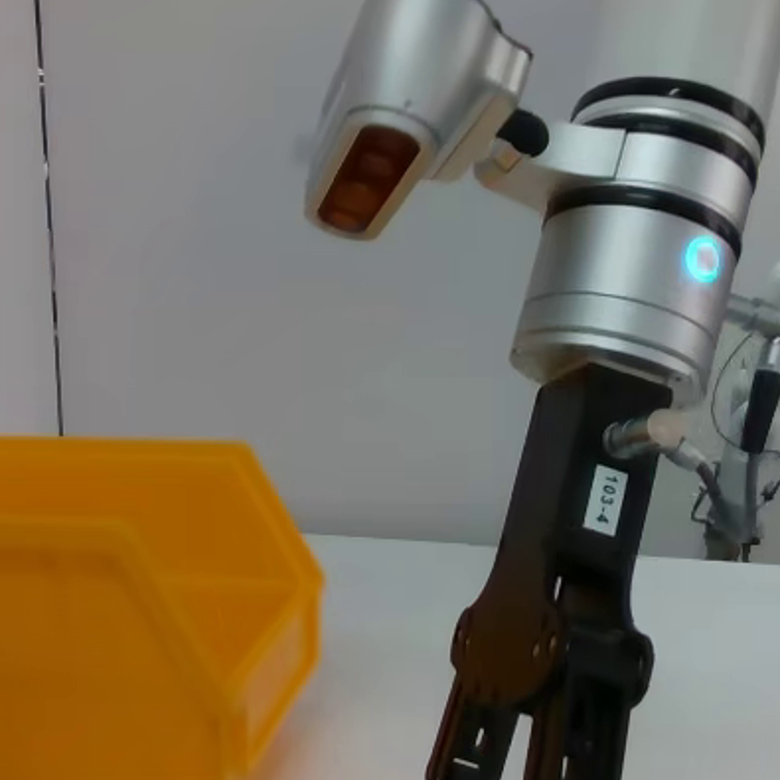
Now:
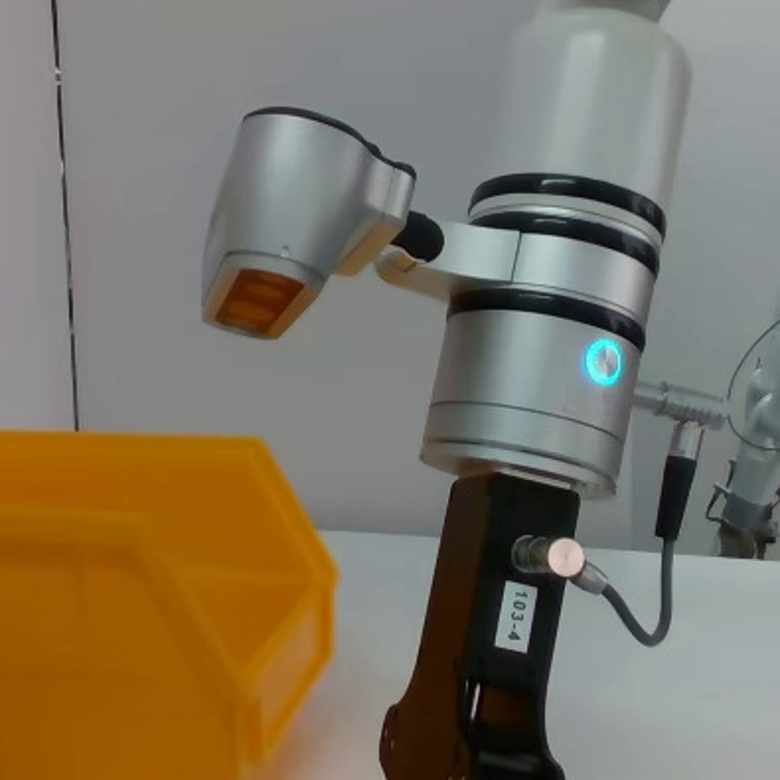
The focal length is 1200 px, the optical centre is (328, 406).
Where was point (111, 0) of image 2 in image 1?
[94, 2]
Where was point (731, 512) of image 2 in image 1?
[716, 513]
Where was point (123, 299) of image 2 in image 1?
[107, 302]
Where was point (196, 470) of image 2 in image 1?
[180, 475]
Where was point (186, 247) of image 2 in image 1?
[171, 250]
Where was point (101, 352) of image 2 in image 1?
[85, 355]
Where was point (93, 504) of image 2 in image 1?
[77, 509]
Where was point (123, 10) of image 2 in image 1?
[106, 12]
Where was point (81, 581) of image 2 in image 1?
[64, 588]
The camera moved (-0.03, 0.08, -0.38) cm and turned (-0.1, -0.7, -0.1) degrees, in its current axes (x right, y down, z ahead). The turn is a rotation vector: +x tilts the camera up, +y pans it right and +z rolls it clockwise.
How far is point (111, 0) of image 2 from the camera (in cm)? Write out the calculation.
In image 1: (94, 2)
Lens distortion: small
Corrected for the turn = (94, 2) rotated by (0.1, 0.7, 0.1) degrees = (110, 0)
Disparity in x = 110 - 111 = -1 px, too small to triangulate
Depth ≈ 83.4 cm
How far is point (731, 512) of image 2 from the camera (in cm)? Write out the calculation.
In image 1: (716, 513)
Lens distortion: small
Corrected for the turn = (716, 513) rotated by (0.1, 0.7, 0.1) degrees = (732, 512)
Disparity in x = 732 - 731 = 1 px, too small to triangulate
Depth ≈ 194.9 cm
